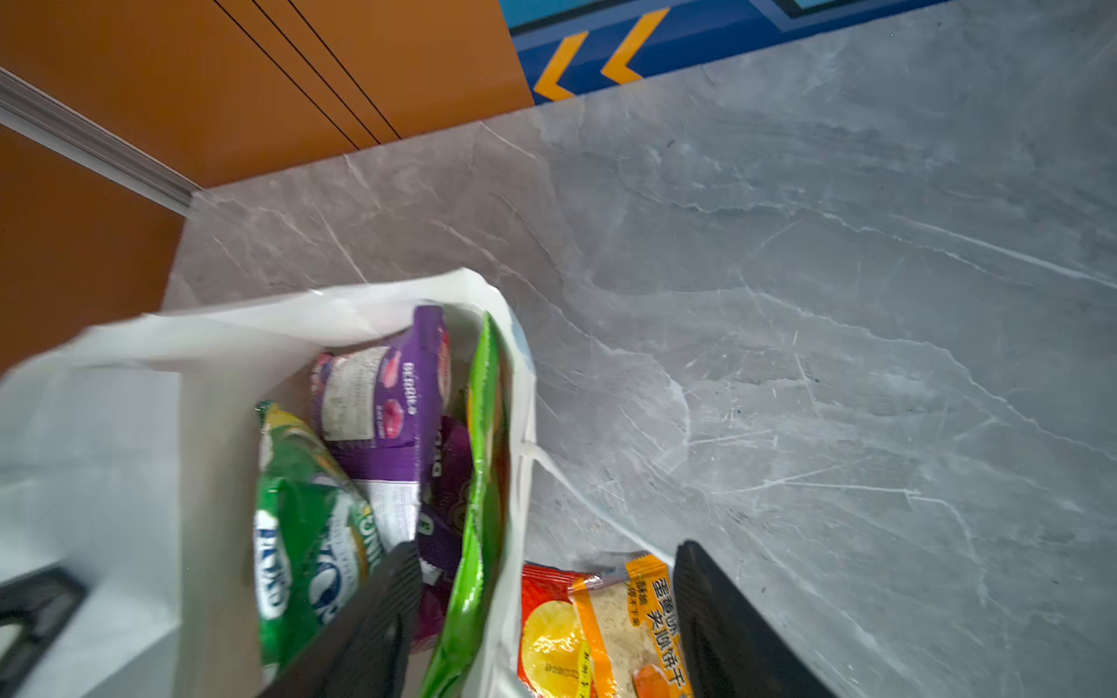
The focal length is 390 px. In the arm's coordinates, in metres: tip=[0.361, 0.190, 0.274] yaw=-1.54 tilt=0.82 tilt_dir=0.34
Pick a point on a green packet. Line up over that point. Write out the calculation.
Green packet: at (316, 541)
Spot straight below the gripper: (635, 494)
Offset right in the image ≈ -0.115 m
Offset up in the image ≈ -0.007 m
Image right, in the arm's axes = (cos(yaw), sin(yaw)) = (cos(-1.54), sin(-1.54)) = (0.031, -1.000)
Image up, in the arm's axes = (-sin(yaw), cos(yaw)) = (1.000, 0.031)
Move = offset right × image right + offset up × image up = -0.115 × (0.031, -1.000) + (-0.007) × (1.000, 0.031) = (-0.011, 0.115) m
Target = tip + move = (0.361, 0.190) + (-0.011, 0.115) = (0.350, 0.305) m
Distance to move = √((-0.011)² + 0.115²) = 0.116 m
Lined up before the move (within 0.02 m)? 0.116 ≥ 0.02, so no
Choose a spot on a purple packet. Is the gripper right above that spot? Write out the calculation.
Purple packet: at (381, 388)
Spot straight below the gripper: (635, 494)
Offset right in the image ≈ -0.103 m
Offset up in the image ≈ 0.056 m
Image right, in the arm's axes = (cos(yaw), sin(yaw)) = (cos(-1.54), sin(-1.54)) = (0.031, -1.000)
Image up, in the arm's axes = (-sin(yaw), cos(yaw)) = (1.000, 0.031)
Move = offset right × image right + offset up × image up = -0.103 × (0.031, -1.000) + 0.056 × (1.000, 0.031) = (0.053, 0.105) m
Target = tip + move = (0.361, 0.190) + (0.053, 0.105) = (0.414, 0.295) m
Distance to move = √(0.053² + 0.105²) = 0.118 m
Lined up (within 0.02 m)? 0.118 ≥ 0.02, so no
